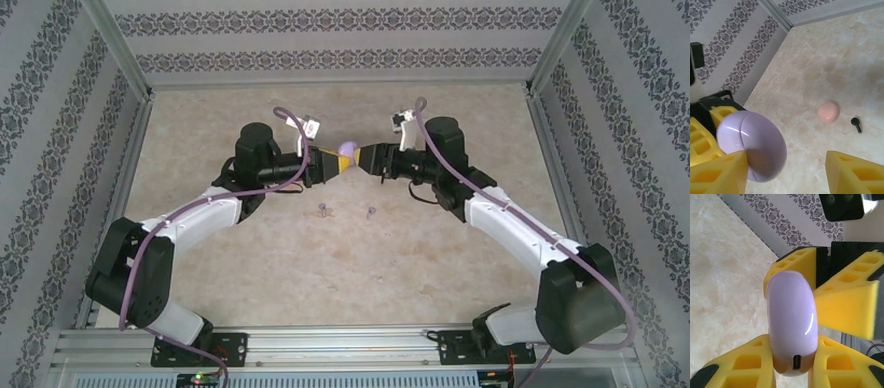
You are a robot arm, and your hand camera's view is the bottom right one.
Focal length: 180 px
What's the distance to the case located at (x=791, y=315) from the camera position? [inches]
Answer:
2.7 inches.
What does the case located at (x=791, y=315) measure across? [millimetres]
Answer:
20 millimetres.
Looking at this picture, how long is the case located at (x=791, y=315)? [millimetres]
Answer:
45 millimetres.
